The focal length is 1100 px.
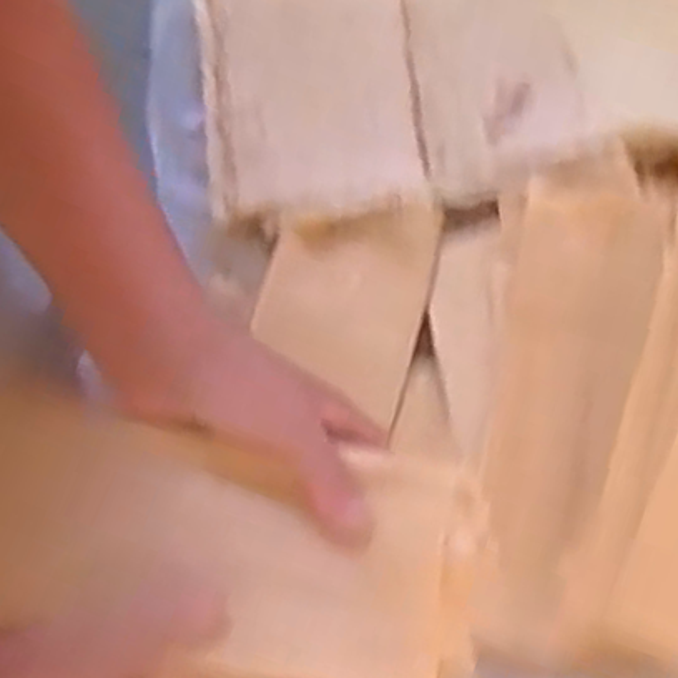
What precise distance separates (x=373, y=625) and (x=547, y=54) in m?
0.496

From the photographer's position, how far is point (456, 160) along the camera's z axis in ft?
2.609

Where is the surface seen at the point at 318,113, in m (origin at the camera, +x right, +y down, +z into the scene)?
(-0.015, -0.163, 0.799)

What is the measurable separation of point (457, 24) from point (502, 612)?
432mm

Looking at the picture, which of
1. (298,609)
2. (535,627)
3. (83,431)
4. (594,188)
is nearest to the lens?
(298,609)

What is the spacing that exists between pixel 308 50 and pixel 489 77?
13.6 centimetres

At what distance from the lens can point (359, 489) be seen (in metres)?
0.492

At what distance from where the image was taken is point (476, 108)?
2.602 ft

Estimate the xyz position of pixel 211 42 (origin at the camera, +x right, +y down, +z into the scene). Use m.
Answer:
(-0.092, -0.216, 0.808)

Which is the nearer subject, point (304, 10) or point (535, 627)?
point (535, 627)

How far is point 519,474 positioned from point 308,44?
1.169 ft

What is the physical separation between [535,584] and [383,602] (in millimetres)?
243

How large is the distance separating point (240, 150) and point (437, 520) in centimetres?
38.6

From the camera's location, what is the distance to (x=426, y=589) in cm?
47.2

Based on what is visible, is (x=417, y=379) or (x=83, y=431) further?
(x=417, y=379)

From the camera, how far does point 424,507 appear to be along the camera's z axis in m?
0.484

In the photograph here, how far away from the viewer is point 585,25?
802mm

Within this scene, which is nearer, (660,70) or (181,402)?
(181,402)

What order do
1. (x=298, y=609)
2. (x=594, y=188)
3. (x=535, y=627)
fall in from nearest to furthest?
(x=298, y=609), (x=535, y=627), (x=594, y=188)

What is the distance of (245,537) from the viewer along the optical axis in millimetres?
492

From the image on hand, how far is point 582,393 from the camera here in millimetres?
706

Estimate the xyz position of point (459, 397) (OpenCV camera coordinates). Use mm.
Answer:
(83, 41, 751)

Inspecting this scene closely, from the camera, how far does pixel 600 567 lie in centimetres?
67.1
